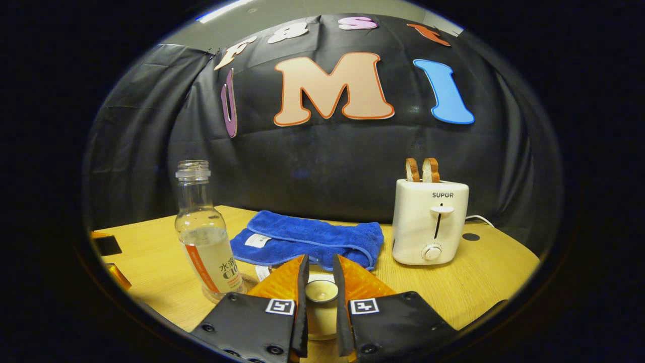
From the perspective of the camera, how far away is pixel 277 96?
46.4cm

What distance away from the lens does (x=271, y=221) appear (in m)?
0.424

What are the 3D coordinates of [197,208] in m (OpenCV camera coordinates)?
(-0.126, 0.026, 0.124)

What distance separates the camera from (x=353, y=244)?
10.26 inches

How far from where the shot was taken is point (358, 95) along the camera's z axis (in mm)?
397

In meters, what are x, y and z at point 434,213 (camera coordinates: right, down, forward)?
(0.174, 0.048, 0.203)

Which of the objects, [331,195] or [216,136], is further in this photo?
[216,136]

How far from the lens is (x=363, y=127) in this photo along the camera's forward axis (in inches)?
16.58

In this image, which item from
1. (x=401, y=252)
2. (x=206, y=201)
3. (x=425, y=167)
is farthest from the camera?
(x=425, y=167)

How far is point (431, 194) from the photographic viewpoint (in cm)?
20.4

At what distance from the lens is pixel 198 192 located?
4.93 inches

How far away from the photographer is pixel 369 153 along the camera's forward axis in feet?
1.426

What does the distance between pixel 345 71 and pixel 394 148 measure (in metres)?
0.325

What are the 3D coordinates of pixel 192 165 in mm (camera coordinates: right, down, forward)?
(-129, -23, 118)

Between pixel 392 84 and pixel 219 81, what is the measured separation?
0.855 meters

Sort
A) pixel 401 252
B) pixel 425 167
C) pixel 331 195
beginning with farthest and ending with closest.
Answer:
pixel 331 195 → pixel 425 167 → pixel 401 252

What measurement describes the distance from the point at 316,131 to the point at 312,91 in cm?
15.8

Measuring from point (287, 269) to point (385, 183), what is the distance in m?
0.400

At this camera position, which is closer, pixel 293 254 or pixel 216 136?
pixel 293 254

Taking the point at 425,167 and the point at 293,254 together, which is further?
the point at 425,167

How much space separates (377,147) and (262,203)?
0.472m

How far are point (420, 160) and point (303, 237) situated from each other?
0.385m

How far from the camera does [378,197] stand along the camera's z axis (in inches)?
17.95
